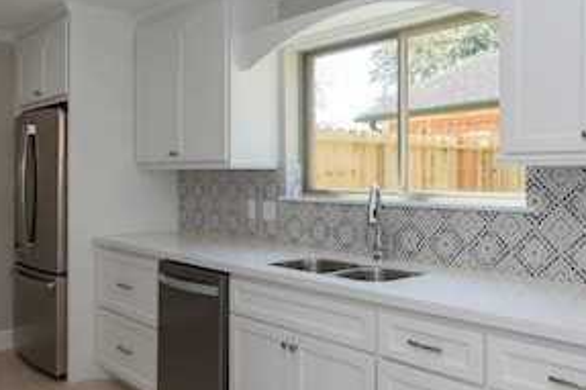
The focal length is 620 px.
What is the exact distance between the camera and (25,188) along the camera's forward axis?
4.20 meters

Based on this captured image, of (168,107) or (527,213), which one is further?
(168,107)

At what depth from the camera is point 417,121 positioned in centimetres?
300

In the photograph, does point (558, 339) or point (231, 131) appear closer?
point (558, 339)

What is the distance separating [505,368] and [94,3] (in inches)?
128

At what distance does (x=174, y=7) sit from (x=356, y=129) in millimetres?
1437

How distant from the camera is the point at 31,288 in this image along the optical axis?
420 cm

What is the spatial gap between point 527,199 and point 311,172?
1.47m

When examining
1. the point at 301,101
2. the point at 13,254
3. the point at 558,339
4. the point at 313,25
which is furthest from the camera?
the point at 13,254

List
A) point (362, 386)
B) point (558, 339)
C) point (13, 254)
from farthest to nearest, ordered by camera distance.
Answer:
point (13, 254), point (362, 386), point (558, 339)

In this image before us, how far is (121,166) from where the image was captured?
416 centimetres

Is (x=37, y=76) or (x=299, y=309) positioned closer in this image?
(x=299, y=309)

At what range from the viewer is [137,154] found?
13.7 ft

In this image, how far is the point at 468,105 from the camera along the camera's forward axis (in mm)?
2741

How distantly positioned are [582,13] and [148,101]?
113 inches

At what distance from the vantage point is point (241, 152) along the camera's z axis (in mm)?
3404

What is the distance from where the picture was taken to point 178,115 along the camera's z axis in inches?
148

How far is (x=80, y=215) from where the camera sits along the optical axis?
3.98m

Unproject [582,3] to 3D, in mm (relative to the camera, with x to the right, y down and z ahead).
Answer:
(865, -574, 1795)

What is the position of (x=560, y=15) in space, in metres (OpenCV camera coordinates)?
(0.82, -0.55, 1.85)

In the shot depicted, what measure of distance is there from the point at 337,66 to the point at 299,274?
4.69 feet

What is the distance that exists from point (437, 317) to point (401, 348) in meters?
0.20

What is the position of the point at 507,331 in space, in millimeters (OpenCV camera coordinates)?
(608, 384, 1758)
